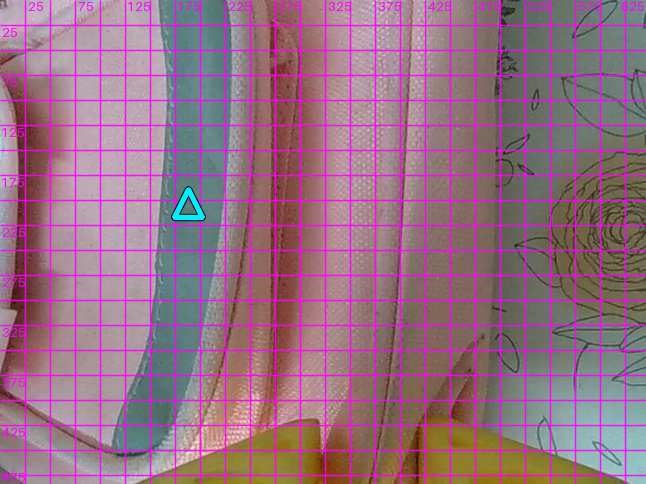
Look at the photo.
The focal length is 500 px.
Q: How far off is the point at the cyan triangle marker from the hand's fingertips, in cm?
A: 6 cm
